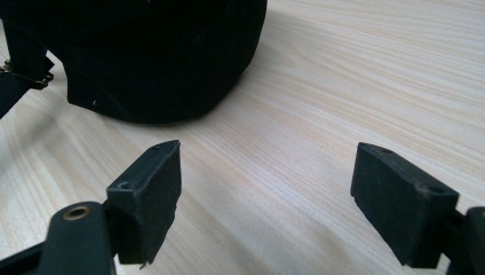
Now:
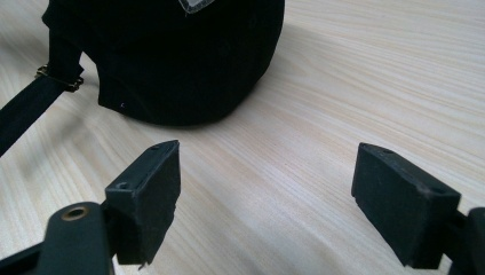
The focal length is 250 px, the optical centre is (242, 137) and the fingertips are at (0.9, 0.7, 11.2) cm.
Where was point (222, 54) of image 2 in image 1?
[199, 45]
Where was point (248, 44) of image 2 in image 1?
[228, 33]
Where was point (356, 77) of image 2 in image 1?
[347, 66]
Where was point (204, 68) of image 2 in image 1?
[180, 61]
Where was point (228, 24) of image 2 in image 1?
[203, 12]
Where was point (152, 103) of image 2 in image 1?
[127, 100]
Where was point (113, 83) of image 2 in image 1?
[81, 79]
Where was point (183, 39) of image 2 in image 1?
[154, 29]
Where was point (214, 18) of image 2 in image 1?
[187, 5]
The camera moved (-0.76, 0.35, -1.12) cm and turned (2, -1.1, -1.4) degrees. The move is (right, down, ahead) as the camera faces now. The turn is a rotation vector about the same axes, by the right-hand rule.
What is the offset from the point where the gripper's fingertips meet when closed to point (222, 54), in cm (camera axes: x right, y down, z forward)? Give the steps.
In image 1: (199, 45)
Lens distortion: small
With the camera's turn undone = (199, 45) rotated by (-2, 1.1, 1.4) degrees = (207, 54)
Parallax in x = 207 - 222 = -15 px
Pixels from centre = 207 - 242 = -35 px
Depth = (focal length * move right - pixels from centre * move ahead) / parallax = (250 * (-0.76) - (-35) * (-1.12)) / (-15) = (-190 - 39.2) / (-15) = -229.2 / (-15) = 15.3 cm
Right of the camera = (x - centre x) * depth / focal length = (222 - 242) * 15.3 / 250 = -1.2 cm
Down from the camera = (y - centre y) * depth / focal length = (54 - 137) * 15.3 / 250 = -5.1 cm
Offset = (right, down, depth) - fingertips = (-1.2, -5.1, 15.3) - (0.9, 0.7, 11.2) = (-2.1, -5.8, 4.1) cm
Is that point where the fingertips would close? no
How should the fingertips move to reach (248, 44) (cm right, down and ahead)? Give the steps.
In image 1: (228, 33)
Lens distortion: small
With the camera's turn undone = (228, 33) rotated by (-2, 1.1, 1.4) degrees = (235, 43)
Parallax in x = 235 - 248 = -13 px
Pixels from centre = 235 - 242 = -7 px
Depth = (focal length * move right - pixels from centre * move ahead) / parallax = (250 * (-0.76) - (-7) * (-1.12)) / (-13) = (-190 - 7.84) / (-13) = -197.84 / (-13) = 15.2 cm
Right of the camera = (x - centre x) * depth / focal length = (248 - 242) * 15.2 / 250 = 0.4 cm
Down from the camera = (y - centre y) * depth / focal length = (44 - 137) * 15.2 / 250 = -5.7 cm
Offset = (right, down, depth) - fingertips = (0.4, -5.7, 15.2) - (0.9, 0.7, 11.2) = (-0.5, -6.4, 4.0) cm
Is that point where the fingertips would close? no
